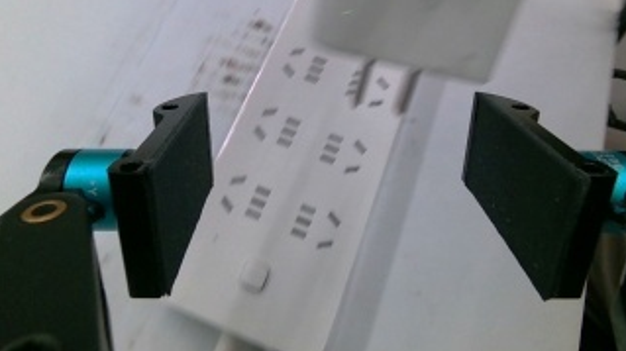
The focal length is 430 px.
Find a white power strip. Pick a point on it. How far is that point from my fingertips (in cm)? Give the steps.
Where the fingertips would meet: at (341, 141), depth: about 11.2 cm
White power strip: at (301, 163), depth: about 22.7 cm
Ahead = object depth - fingertip depth = 22.7 - 11.2 = 11.5 cm
Right of the fingertips: about -1.0 cm
Down from the fingertips: about 1.8 cm
Straight-line distance = sqrt(ahead^2 + right^2 + down^2) = sqrt(11.5^2 + (-1.0)^2 + 1.8^2) = 11.7 cm
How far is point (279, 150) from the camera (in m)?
0.23
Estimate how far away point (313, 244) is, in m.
0.21
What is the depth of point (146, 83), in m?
0.27
